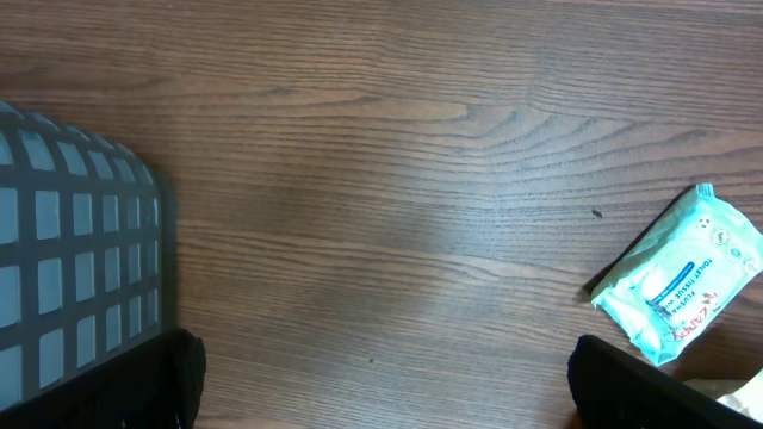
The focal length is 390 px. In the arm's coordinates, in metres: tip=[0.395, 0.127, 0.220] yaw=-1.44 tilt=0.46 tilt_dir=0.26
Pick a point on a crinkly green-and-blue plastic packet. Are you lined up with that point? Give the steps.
Crinkly green-and-blue plastic packet: at (663, 292)
Spot straight below the gripper: (399, 255)
Gap right in the picture: about 0.193 m
Gap up in the picture: about -0.022 m
Picture right, in the arm's axes = (cos(yaw), sin(yaw)) = (cos(-1.44), sin(-1.44)) = (0.130, -0.991)
Picture up, in the arm's axes = (-sin(yaw), cos(yaw)) = (0.991, 0.130)
Move = gap right * picture right + gap up * picture up = 0.193 * (0.130, -0.991) + (-0.022) * (0.991, 0.130) = (0.003, -0.194) m
Target = tip + move = (0.395, 0.127) + (0.003, -0.194) = (0.398, -0.067) m
Distance to move = sqrt(0.003^2 + (-0.194)^2) = 0.194 m
Lined up (within 0.02 m)? 0.194 >= 0.02, so no
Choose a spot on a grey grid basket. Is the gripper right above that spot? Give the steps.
Grey grid basket: at (80, 201)
Spot straight below the gripper: (399, 255)
Gap right in the picture: about -0.173 m
Gap up in the picture: about 0.039 m
Picture right, in the arm's axes = (cos(yaw), sin(yaw)) = (cos(-1.44), sin(-1.44)) = (0.130, -0.991)
Picture up, in the arm's axes = (-sin(yaw), cos(yaw)) = (0.991, 0.130)
Move = gap right * picture right + gap up * picture up = -0.173 * (0.130, -0.991) + 0.039 * (0.991, 0.130) = (0.016, 0.177) m
Target = tip + move = (0.395, 0.127) + (0.016, 0.177) = (0.411, 0.304) m
Distance to move = sqrt(0.016^2 + 0.177^2) = 0.178 m
Lined up (within 0.02 m)? 0.178 >= 0.02, so no
